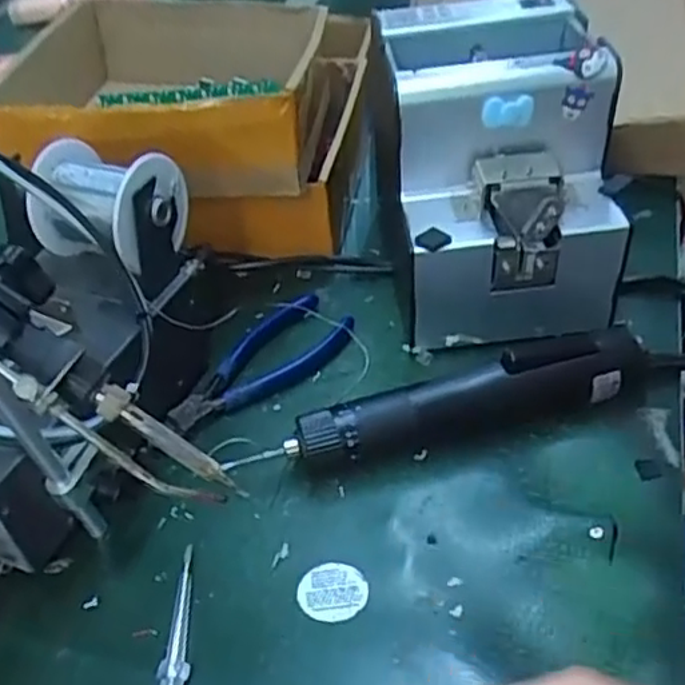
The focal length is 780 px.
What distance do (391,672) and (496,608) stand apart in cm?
6.1

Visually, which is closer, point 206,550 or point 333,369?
point 206,550

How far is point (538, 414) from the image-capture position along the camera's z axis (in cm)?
43.7

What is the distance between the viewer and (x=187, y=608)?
36.7 centimetres

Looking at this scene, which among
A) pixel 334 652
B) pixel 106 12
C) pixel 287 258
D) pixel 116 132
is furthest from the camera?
pixel 106 12

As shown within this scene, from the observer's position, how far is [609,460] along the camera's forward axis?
422 millimetres

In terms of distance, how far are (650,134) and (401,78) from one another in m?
0.25

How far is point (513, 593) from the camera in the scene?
0.36 m

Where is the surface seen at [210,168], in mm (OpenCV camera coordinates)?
(-83, -108, 501)

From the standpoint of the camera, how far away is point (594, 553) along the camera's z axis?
0.38 m

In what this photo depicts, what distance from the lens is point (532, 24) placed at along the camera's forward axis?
20.45 inches

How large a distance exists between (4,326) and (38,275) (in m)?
0.04

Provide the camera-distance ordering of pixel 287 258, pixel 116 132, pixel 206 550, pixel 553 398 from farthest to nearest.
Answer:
pixel 287 258, pixel 116 132, pixel 553 398, pixel 206 550

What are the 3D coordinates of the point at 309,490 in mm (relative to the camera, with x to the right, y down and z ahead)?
(-19, 82, 424)

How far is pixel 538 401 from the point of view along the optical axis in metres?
0.43

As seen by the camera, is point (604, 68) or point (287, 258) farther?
point (287, 258)

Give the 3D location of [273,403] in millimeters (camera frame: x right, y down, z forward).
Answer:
(-43, 38, 472)

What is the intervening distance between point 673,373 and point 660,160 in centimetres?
23.2

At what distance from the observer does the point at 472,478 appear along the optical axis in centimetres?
41.9

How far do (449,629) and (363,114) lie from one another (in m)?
0.41

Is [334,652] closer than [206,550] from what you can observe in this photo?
Yes

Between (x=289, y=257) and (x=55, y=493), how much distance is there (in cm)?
24.2

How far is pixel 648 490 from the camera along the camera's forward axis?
406mm
